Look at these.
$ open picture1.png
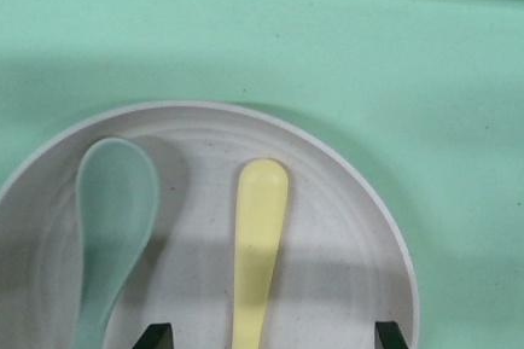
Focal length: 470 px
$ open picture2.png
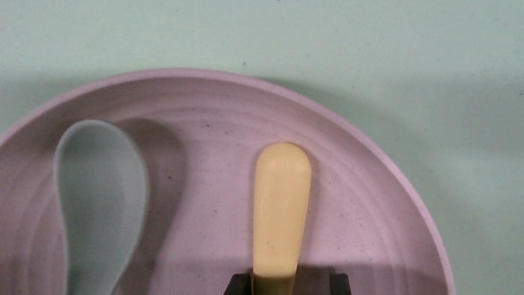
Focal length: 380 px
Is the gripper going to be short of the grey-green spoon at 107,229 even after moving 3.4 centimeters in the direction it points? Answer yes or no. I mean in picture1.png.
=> Yes
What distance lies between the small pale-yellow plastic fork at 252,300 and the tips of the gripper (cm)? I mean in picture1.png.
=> 5.7
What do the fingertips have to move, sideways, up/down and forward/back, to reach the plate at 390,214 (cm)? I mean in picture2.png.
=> right: 4.1 / up: 3.8 / back: 1.0
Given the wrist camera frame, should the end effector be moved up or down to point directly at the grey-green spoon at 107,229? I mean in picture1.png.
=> up
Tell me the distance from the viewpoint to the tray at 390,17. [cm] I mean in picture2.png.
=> 14.8
